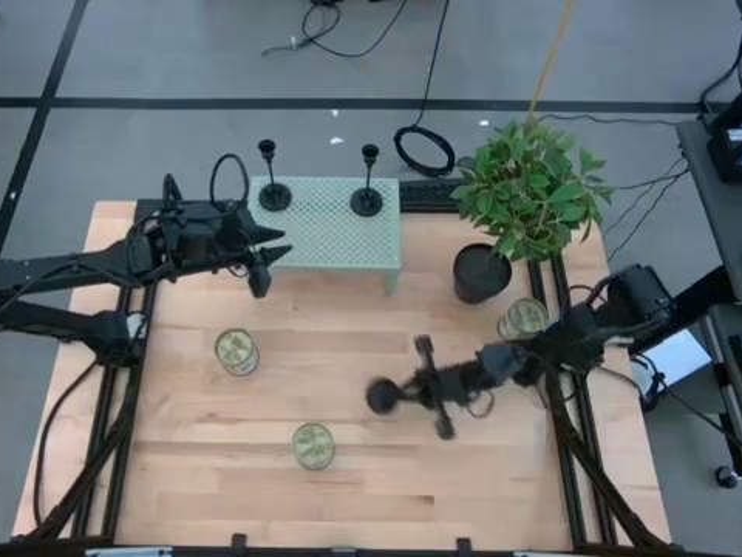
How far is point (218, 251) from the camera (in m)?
0.790
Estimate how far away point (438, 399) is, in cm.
83.9
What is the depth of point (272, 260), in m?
0.867
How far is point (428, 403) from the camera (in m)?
0.823
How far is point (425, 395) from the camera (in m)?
0.827
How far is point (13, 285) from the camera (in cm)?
67.4
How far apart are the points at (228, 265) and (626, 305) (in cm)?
60.4
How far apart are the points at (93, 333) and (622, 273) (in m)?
0.863
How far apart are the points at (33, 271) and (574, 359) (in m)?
0.891
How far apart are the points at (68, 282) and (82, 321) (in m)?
0.178
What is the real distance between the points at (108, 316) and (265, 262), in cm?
32.6
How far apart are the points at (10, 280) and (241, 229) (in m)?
0.325
